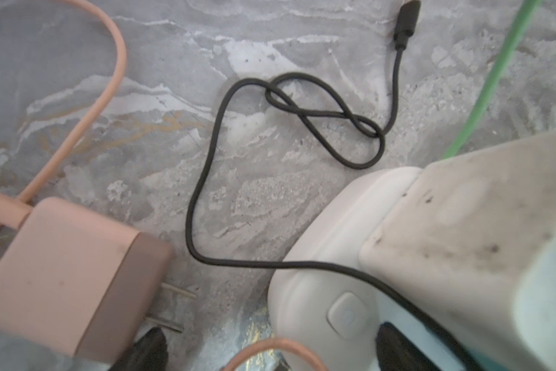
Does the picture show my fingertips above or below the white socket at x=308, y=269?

Below.

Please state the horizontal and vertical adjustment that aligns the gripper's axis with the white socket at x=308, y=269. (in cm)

Right 1.5 cm and up 2.4 cm.

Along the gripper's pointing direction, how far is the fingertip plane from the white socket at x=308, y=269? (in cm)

0.9 cm.

